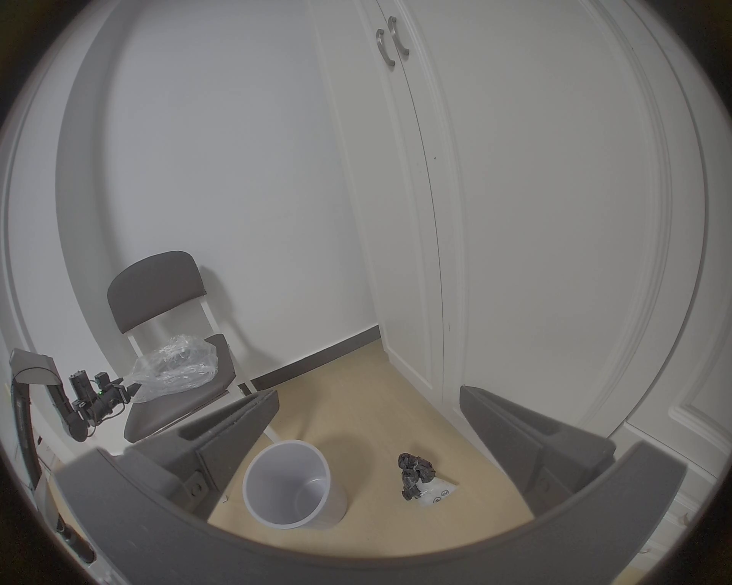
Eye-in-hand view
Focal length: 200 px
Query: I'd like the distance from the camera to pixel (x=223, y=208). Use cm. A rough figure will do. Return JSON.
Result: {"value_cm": 64}
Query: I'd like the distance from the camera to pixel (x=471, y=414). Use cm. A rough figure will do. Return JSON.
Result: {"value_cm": 8}
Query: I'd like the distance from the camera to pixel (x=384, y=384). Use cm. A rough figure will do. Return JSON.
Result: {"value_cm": 84}
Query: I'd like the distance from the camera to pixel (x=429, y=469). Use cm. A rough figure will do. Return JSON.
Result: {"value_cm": 37}
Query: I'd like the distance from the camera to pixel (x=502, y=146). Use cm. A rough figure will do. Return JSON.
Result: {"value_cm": 18}
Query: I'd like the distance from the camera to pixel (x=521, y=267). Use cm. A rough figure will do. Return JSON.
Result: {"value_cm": 23}
